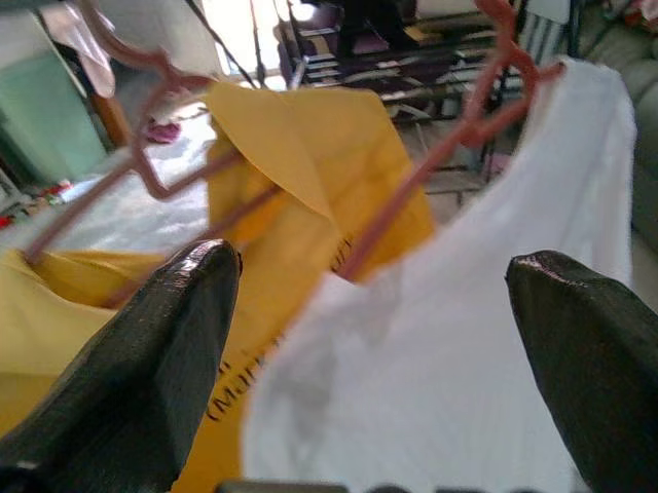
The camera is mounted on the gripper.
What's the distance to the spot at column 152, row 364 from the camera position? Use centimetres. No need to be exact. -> 6 centimetres
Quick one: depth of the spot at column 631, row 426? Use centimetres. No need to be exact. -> 6 centimetres
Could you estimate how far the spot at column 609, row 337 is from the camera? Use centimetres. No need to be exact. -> 7 centimetres
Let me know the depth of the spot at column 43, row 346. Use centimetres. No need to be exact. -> 21 centimetres
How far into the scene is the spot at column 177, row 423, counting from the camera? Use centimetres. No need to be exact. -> 7 centimetres
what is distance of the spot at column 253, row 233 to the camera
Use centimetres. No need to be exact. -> 30 centimetres
